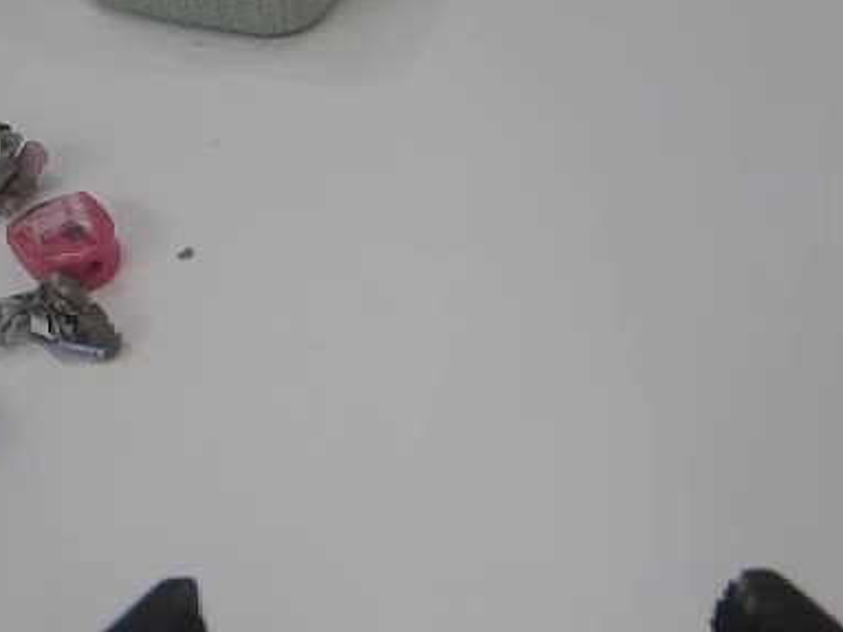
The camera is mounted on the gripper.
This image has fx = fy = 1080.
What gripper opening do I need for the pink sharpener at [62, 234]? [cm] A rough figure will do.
4 cm
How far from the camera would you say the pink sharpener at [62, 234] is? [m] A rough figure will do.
0.43 m
